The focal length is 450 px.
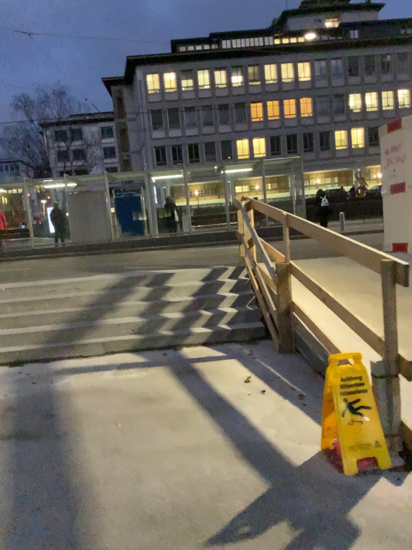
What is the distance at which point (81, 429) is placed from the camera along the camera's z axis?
3.41 m

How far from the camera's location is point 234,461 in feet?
8.96

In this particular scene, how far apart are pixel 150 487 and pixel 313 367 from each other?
2.24 m

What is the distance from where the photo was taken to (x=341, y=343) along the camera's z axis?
407cm

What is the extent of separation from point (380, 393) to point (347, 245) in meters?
1.02

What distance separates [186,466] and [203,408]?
3.01 ft

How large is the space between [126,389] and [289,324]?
72.3 inches

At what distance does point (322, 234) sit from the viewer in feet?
11.6

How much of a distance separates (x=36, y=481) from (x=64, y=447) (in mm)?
442

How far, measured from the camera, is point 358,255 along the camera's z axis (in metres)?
2.94

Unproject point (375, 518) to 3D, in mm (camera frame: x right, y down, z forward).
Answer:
(790, 1152, 2107)

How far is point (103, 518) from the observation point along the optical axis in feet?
7.50

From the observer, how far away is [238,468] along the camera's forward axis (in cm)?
265

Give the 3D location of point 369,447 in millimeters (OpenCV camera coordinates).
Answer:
(908, 984, 2516)

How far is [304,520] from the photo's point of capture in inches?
83.1

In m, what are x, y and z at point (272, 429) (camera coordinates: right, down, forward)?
(0.47, 1.11, 3.13)

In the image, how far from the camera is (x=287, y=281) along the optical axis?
4859mm
